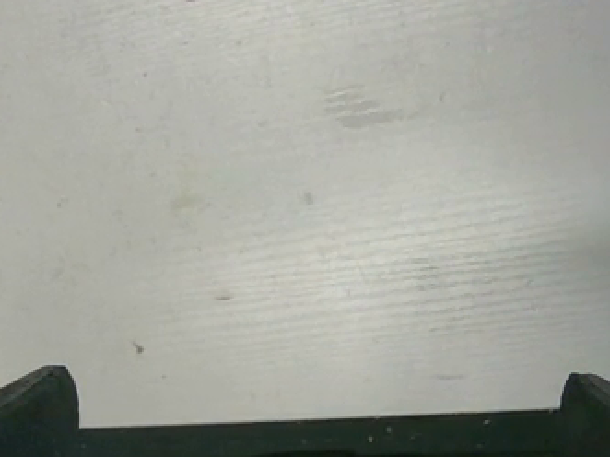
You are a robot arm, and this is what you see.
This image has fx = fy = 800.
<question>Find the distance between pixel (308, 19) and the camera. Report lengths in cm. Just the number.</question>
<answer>29.2</answer>
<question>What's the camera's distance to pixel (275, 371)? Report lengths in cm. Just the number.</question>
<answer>33.1</answer>
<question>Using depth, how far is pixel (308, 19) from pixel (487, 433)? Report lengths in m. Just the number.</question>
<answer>0.172</answer>
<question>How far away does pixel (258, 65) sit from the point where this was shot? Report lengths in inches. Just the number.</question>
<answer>11.9</answer>
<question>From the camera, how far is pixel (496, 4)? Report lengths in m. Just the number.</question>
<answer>0.270</answer>
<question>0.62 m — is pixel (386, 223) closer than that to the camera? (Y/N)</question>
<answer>Y</answer>
